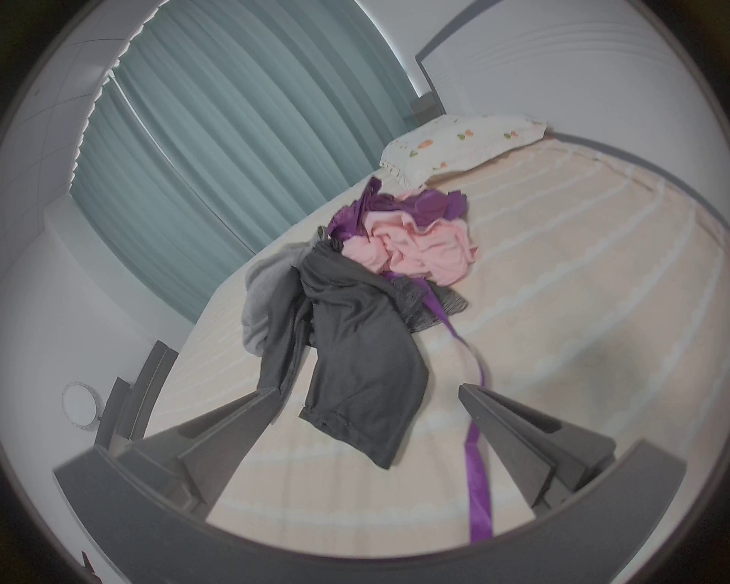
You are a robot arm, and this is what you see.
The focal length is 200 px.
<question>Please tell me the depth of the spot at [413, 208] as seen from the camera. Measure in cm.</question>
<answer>The camera's distance to the spot at [413, 208] comes out to 26.6 cm.</answer>
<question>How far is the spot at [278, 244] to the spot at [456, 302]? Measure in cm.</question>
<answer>The real-world distance between the spot at [278, 244] and the spot at [456, 302] is approximately 105.3 cm.</answer>
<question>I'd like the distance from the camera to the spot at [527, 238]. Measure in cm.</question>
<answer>The camera sees the spot at [527, 238] at a depth of 21.6 cm.</answer>
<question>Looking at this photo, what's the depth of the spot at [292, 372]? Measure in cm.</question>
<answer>The camera is separated from the spot at [292, 372] by 28.6 cm.</answer>
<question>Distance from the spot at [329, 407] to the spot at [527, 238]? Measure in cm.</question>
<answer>The direct distance between the spot at [527, 238] and the spot at [329, 407] works out to 33.2 cm.</answer>
